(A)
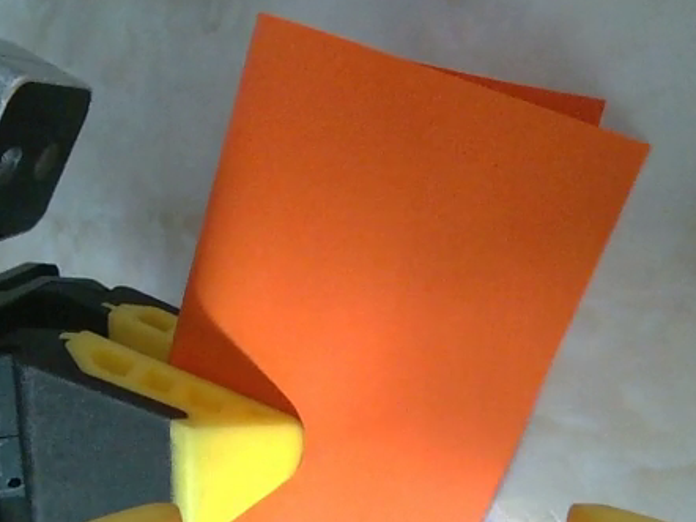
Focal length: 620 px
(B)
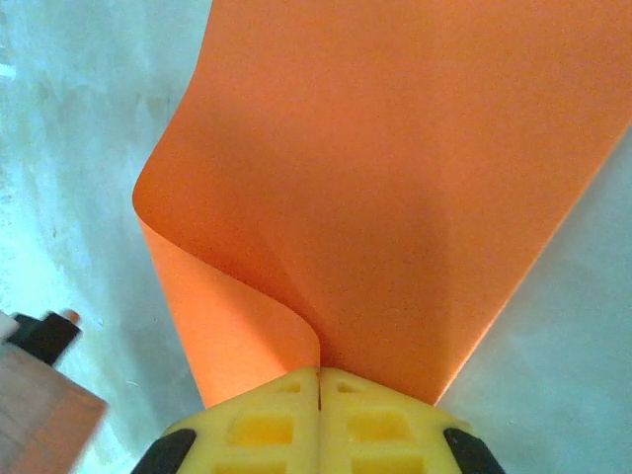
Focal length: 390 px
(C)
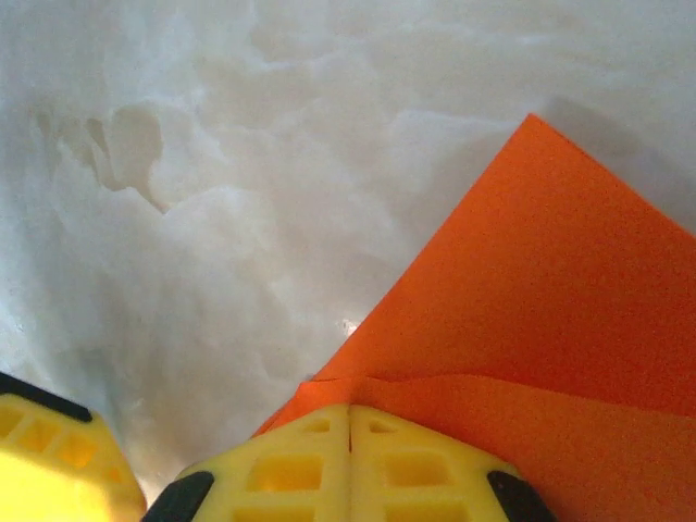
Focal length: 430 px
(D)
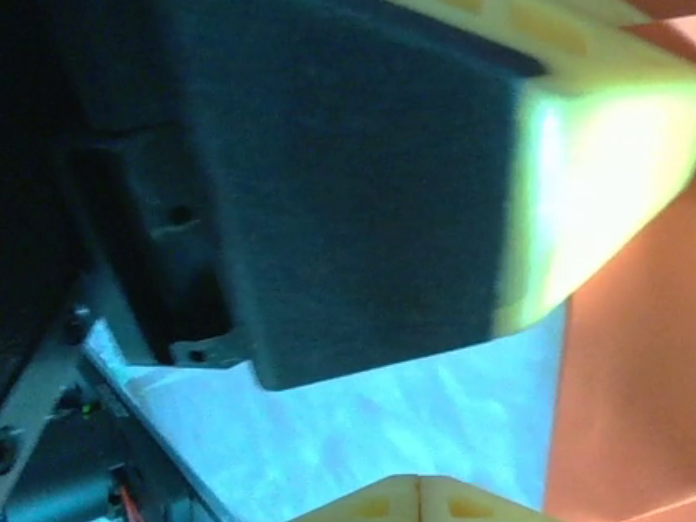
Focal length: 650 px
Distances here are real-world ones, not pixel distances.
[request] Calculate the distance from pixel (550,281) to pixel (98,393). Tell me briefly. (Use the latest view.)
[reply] Close to 37.1 centimeters.
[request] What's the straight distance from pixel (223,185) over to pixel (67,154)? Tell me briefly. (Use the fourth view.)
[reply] About 1.9 centimeters, straight-line.
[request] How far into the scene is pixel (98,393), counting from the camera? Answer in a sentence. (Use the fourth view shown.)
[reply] The camera is 39.6 centimeters from pixel (98,393).
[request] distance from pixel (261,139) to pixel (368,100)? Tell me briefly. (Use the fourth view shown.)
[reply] approx 1.1 centimeters
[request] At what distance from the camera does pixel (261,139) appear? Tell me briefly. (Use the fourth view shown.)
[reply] Looks like 6.2 centimeters.
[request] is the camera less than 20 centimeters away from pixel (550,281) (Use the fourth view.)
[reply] Yes.
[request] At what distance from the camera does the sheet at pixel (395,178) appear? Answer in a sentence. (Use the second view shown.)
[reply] It's roughly 7.3 centimeters from the lens.
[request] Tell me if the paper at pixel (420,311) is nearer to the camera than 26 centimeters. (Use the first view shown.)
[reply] Yes.
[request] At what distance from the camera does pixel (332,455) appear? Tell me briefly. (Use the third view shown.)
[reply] 6.8 centimeters or so.
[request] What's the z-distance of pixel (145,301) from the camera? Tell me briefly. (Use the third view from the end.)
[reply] 14.5 centimeters.
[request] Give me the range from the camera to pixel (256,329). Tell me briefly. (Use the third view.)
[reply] Around 10.7 centimeters.
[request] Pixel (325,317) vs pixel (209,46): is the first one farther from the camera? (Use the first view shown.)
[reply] No.
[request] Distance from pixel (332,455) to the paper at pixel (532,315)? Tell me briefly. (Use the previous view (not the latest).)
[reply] ~3.9 centimeters
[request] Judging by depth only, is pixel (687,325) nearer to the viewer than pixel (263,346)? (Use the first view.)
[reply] Yes.
